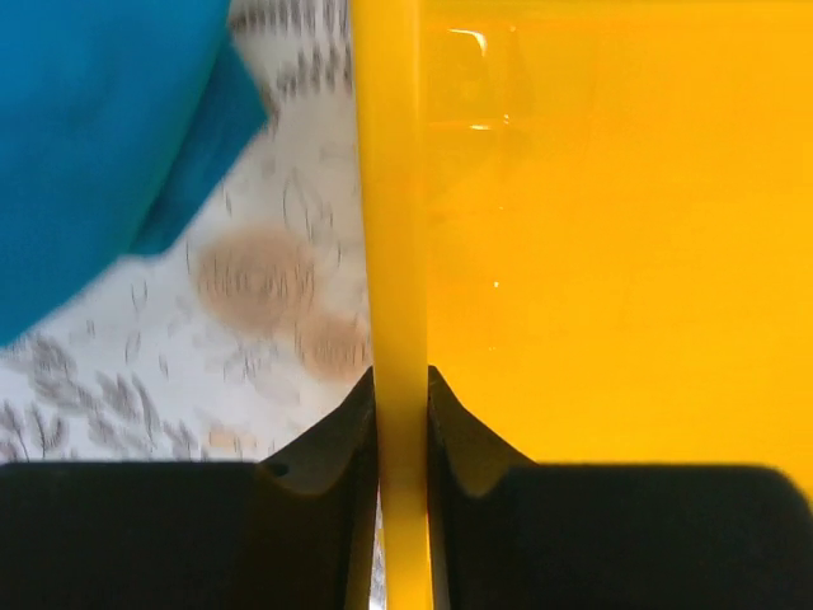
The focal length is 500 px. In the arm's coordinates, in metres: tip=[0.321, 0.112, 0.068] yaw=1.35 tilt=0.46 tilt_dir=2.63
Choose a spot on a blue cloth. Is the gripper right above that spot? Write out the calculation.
Blue cloth: at (131, 107)
Going straight down, the gripper lands at: (402, 374)
Offset right in the image ≈ -0.062 m
Offset up in the image ≈ 0.075 m
Image right, in the arm's axes = (cos(yaw), sin(yaw)) = (cos(1.35), sin(1.35)) = (0.219, 0.976)
Image up, in the arm's axes = (-sin(yaw), cos(yaw)) = (-0.976, 0.219)
Move = offset right × image right + offset up × image up = -0.062 × (0.219, 0.976) + 0.075 × (-0.976, 0.219) = (-0.087, -0.044) m
New position = tip + move = (0.321, 0.112) + (-0.087, -0.044) = (0.234, 0.068) m
Length of the move = √((-0.087)² + (-0.044)²) = 0.097 m
Lined up (within 0.02 m)? 0.097 ≥ 0.02, so no
